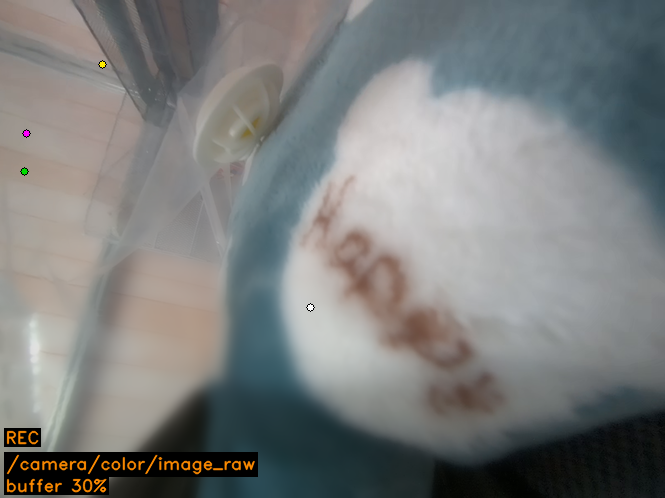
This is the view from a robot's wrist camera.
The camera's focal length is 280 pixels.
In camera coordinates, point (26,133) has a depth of 23.7 inches.
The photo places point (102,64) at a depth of 24.1 inches.
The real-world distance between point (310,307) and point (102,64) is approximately 33.9 inches.
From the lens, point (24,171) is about 23.4 inches away.
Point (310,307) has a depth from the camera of 2.9 inches.
